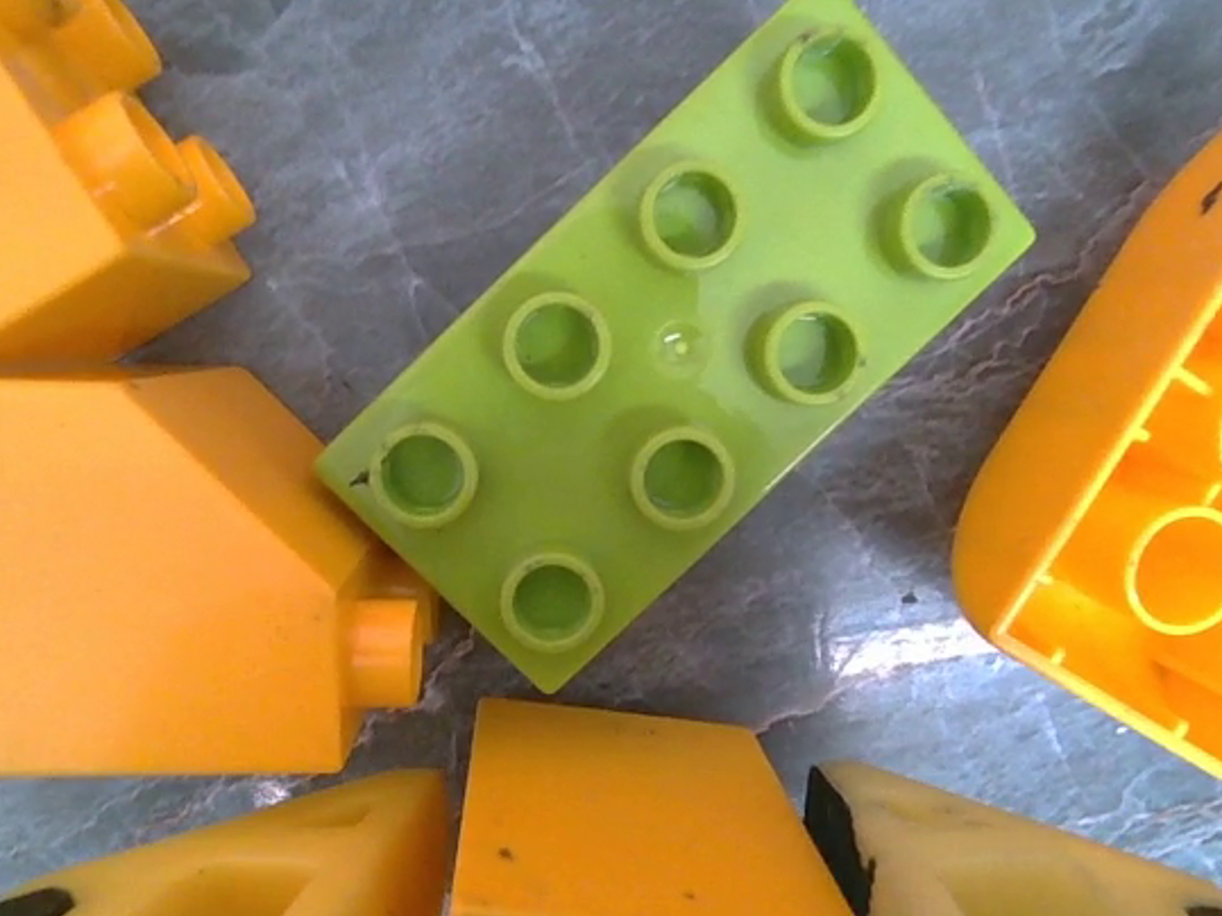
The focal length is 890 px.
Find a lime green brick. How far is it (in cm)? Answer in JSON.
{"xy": [805, 221], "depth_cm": 7.9}
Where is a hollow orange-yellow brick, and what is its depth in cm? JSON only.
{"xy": [175, 606], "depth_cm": 6.9}
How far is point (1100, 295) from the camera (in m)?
0.096
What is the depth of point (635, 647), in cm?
10.5
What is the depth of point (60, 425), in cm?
6.6
